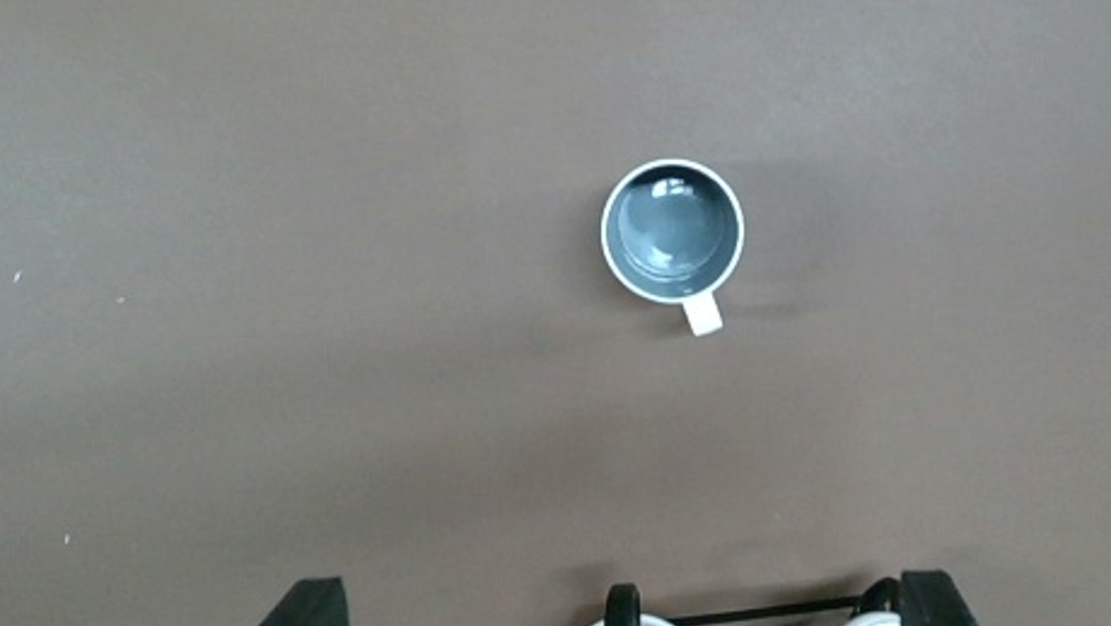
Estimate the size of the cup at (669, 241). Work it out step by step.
Physical span ≈ 9.0 cm
Edge pixels: (653, 300), (691, 162)
Span in the image = √((691 − 653)² + (300 − 162)²) = 143 px
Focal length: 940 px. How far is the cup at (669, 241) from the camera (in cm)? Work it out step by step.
Distance from the camera = focal length × physical span / span in the image = 940 × 9.0 / 143 = 59.2 cm
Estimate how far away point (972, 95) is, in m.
0.623
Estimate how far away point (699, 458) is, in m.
0.645
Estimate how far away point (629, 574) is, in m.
0.653
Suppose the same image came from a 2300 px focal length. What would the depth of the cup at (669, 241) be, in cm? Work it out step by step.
Distance from the camera = focal length × physical span / span in the image = 2300 × 9.0 / 143 = 144.8 cm
